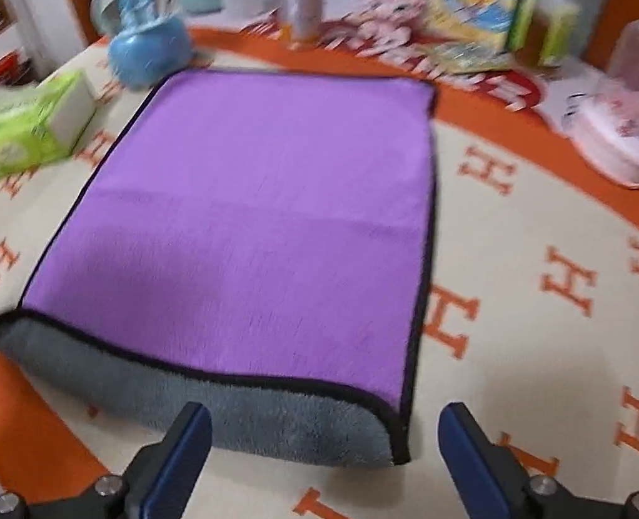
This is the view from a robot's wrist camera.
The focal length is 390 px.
Who's farther from the camera here, the point at (x=77, y=489) or the point at (x=225, y=141)? Reply in plain English.
=> Between the point at (x=77, y=489) and the point at (x=225, y=141), the one lying at greater depth is the point at (x=225, y=141).
Which is closer to where the photo was taken from, the point at (x=418, y=292) or the point at (x=427, y=118)? Reply in plain English.
=> Comparing the point at (x=418, y=292) and the point at (x=427, y=118), the smaller distance from the camera belongs to the point at (x=418, y=292).
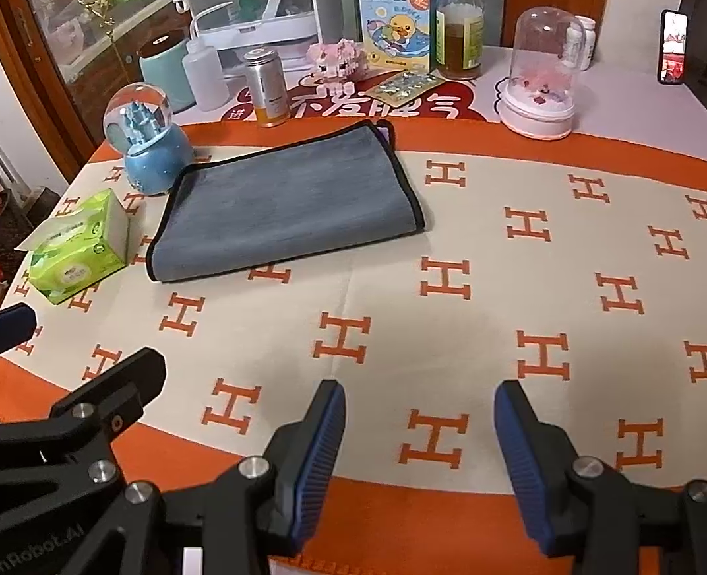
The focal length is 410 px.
Who's farther from the camera here, the point at (x=299, y=304) or the point at (x=173, y=24)? Reply in plain English.
=> Between the point at (x=299, y=304) and the point at (x=173, y=24), the one lying at greater depth is the point at (x=173, y=24).
